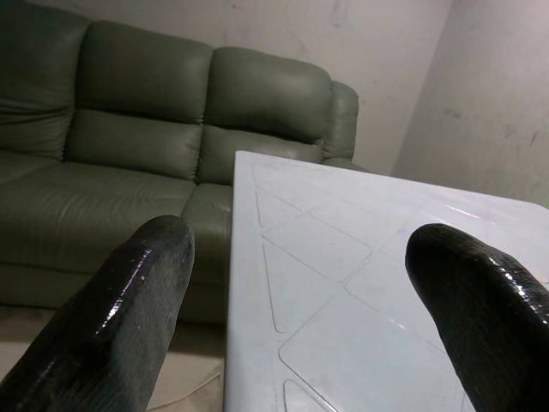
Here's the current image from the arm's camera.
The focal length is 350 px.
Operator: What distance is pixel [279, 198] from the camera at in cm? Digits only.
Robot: 53.3
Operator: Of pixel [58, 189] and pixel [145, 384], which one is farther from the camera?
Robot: pixel [58, 189]
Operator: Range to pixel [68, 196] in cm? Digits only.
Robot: 98.9
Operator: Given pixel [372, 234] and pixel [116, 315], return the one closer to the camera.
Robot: pixel [116, 315]
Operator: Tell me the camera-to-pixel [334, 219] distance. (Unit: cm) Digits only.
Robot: 49.7
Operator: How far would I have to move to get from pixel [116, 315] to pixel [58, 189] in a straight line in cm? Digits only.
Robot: 114.8
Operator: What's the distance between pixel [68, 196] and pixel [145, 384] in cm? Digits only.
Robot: 108.3
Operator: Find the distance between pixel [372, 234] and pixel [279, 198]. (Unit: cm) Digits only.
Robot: 14.8
